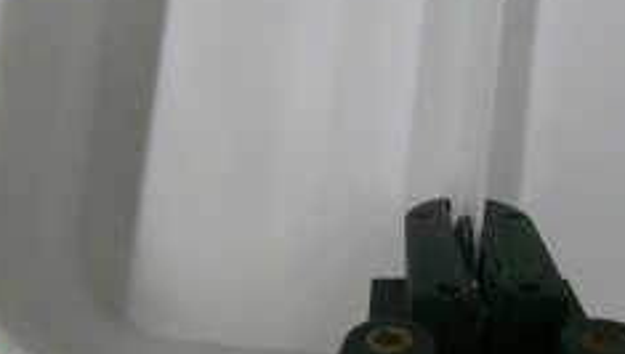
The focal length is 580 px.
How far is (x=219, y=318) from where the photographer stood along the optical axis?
17.9 centimetres

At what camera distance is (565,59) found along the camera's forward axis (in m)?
0.183

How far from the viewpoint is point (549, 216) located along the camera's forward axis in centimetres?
17.8

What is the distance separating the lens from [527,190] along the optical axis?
0.181 meters

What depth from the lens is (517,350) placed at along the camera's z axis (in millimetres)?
75

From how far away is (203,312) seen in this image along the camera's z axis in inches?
7.11

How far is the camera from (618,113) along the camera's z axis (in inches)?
7.06
